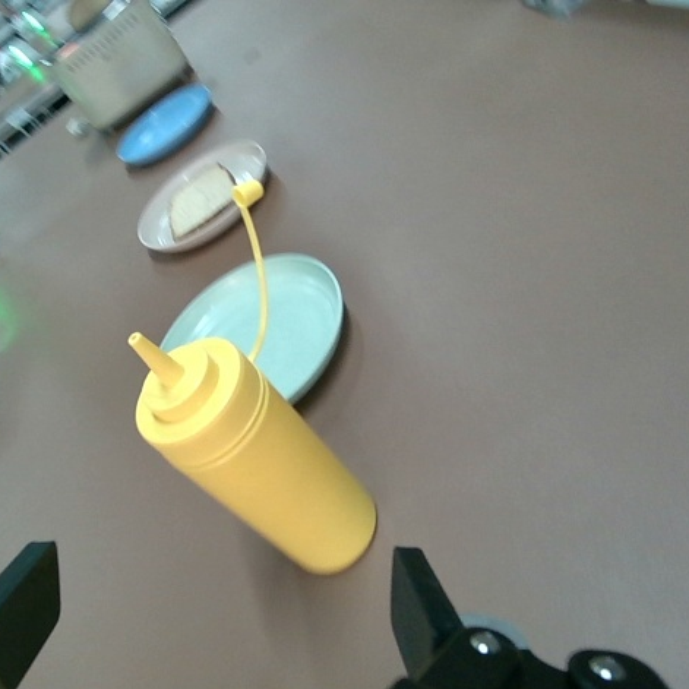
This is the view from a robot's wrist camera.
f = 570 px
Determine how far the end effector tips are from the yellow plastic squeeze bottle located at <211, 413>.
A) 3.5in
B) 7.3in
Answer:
A) 3.5in
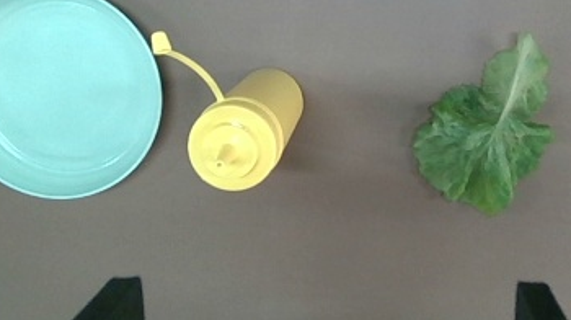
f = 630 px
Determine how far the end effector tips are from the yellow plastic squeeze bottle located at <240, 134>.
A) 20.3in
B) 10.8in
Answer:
B) 10.8in
